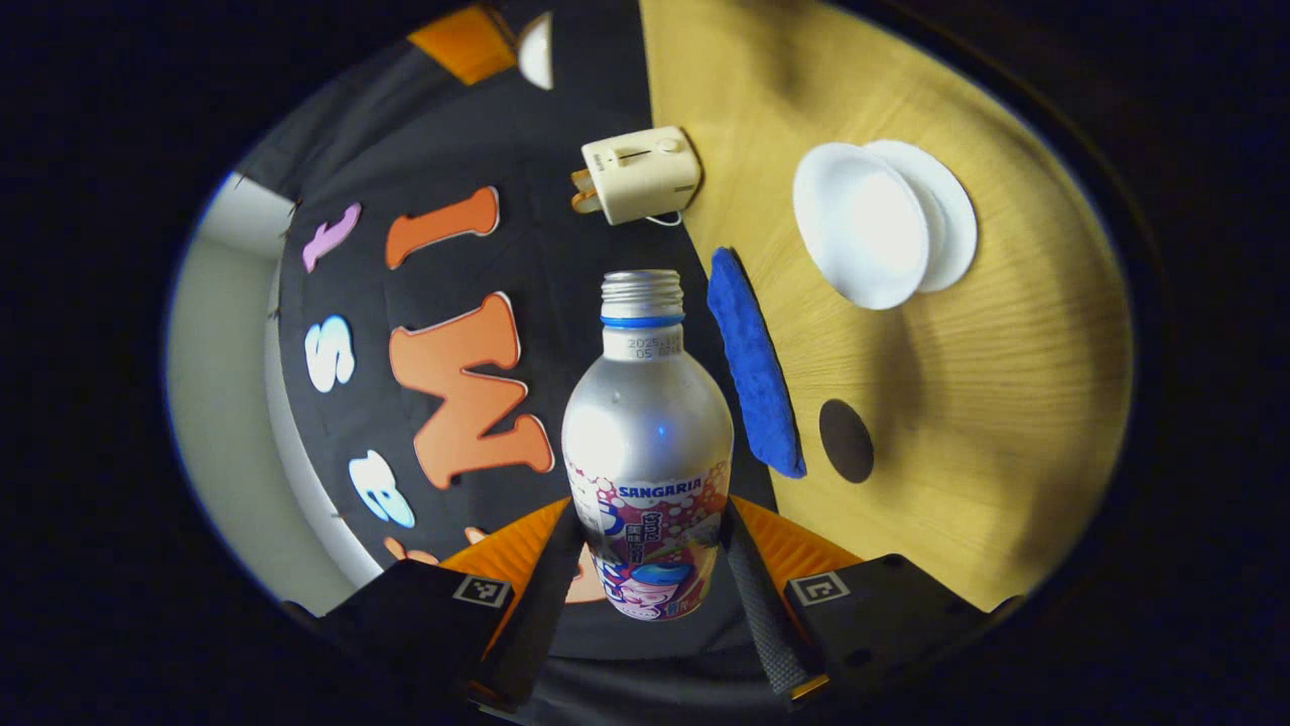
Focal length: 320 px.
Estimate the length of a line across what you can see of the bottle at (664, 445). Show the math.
True size ~ 5.7 cm
Edges: (562, 445), (732, 445)
Size in pixels = 732 - 562 = 170 px
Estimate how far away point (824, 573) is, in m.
0.063
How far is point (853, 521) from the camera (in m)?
0.234
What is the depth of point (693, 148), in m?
0.360
